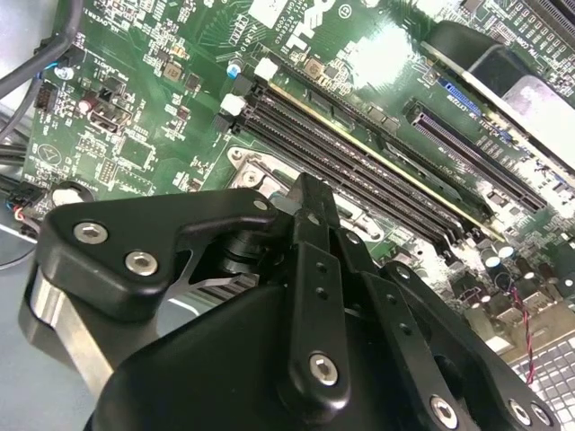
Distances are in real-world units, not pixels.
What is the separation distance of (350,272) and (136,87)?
5.38 inches

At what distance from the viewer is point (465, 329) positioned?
0.335ft

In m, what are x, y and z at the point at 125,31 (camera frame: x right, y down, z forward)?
(-0.071, -0.081, 0.156)

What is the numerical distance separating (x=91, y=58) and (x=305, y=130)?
10.6cm

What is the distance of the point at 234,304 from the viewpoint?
7.8 cm

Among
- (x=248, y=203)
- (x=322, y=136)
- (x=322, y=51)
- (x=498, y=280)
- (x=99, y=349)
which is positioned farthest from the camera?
(x=498, y=280)

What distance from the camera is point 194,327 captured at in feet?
0.224

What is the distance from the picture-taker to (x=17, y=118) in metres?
0.140

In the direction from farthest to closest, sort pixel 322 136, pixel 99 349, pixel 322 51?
pixel 322 136
pixel 322 51
pixel 99 349

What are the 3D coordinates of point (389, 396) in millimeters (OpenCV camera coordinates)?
(21, 37, 71)

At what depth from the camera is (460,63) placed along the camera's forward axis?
9.8 centimetres

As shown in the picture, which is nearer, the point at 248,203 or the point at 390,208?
the point at 248,203

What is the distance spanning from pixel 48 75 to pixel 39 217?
9.5 centimetres

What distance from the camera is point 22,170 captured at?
8.75 inches

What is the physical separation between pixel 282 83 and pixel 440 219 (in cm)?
12.0

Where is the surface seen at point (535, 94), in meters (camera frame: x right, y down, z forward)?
(0.067, -0.032, 0.094)

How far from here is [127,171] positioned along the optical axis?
19.9 cm

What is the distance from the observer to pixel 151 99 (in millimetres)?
173

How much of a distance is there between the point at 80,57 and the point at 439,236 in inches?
8.25

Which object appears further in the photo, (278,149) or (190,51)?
(278,149)

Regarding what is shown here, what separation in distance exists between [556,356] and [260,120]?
8.54 inches

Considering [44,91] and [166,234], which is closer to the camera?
[166,234]

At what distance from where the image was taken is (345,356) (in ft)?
0.224
